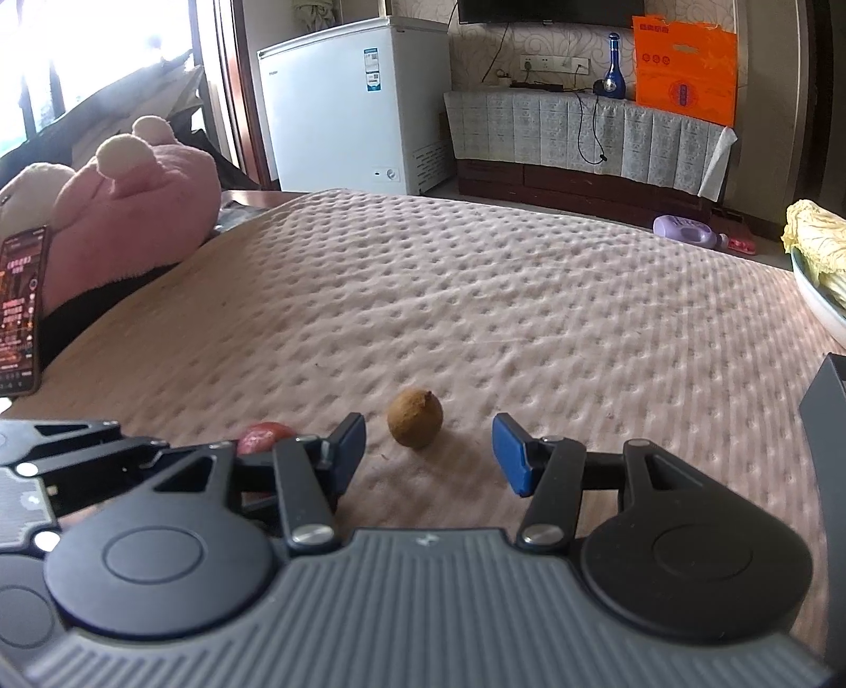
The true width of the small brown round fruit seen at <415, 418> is 25 millimeters.
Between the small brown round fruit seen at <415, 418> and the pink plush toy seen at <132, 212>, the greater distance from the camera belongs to the pink plush toy.
